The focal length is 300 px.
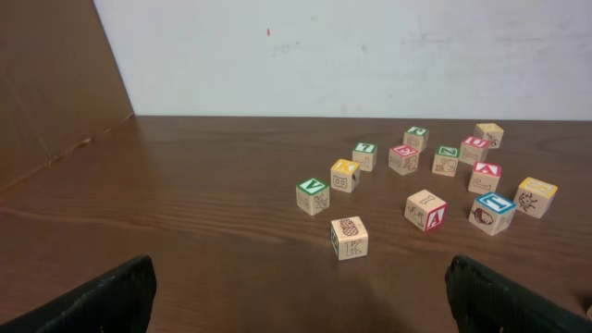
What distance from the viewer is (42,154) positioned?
52.6cm

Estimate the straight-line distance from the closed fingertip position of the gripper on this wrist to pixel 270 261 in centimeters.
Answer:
22.6

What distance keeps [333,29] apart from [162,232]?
0.437m

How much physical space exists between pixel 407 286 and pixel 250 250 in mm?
161

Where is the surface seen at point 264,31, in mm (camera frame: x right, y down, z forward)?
(-64, -254, 564)

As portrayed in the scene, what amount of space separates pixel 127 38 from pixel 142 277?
68.7 centimetres

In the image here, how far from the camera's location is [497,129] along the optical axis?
458 mm

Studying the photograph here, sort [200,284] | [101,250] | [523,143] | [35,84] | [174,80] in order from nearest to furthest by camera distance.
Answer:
1. [200,284]
2. [101,250]
3. [523,143]
4. [35,84]
5. [174,80]

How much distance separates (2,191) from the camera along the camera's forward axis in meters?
0.460

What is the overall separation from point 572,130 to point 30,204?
2.828 ft

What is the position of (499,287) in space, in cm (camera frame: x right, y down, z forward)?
(4.8, 2.9, 7.1)

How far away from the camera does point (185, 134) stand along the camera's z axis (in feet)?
1.960

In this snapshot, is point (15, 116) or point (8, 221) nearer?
point (8, 221)

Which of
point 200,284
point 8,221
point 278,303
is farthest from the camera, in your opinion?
point 8,221

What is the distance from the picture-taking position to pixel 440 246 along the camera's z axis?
31.2 centimetres

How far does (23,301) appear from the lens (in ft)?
0.943

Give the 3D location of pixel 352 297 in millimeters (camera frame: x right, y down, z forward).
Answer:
(49, 117, 269)

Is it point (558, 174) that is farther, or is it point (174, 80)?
point (174, 80)

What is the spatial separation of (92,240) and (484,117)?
0.661 metres

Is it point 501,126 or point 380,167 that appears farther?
point 501,126

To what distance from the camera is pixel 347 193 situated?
39.9 centimetres

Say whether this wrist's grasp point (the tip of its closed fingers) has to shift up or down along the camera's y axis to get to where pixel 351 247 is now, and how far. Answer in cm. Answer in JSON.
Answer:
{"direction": "down", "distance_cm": 4.5}

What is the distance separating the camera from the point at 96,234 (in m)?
0.362

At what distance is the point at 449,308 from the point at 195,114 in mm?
614

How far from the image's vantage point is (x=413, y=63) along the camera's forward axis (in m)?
0.543

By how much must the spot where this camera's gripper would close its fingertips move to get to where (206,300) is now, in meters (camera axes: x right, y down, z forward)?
(-0.083, 0.089, 0.181)

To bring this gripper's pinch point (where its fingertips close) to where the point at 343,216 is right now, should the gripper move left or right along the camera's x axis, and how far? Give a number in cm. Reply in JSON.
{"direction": "right", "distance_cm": 5.5}
